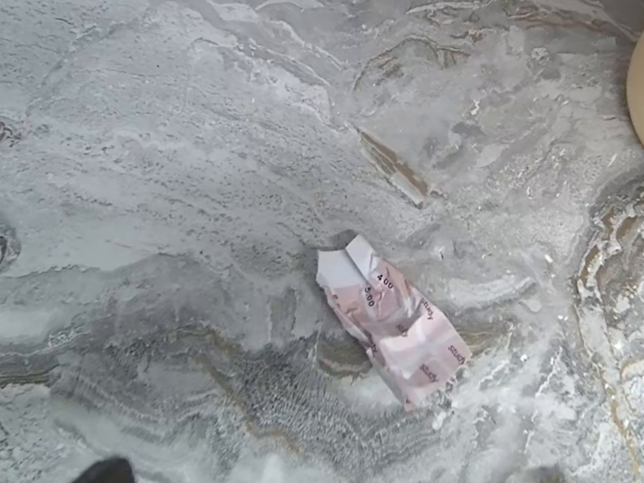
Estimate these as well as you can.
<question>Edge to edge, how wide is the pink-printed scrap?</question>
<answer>Roughly 1.3 inches</answer>
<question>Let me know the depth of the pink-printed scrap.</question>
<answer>Roughly 9.3 inches</answer>
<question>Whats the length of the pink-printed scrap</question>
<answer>Roughly 3.0 inches</answer>
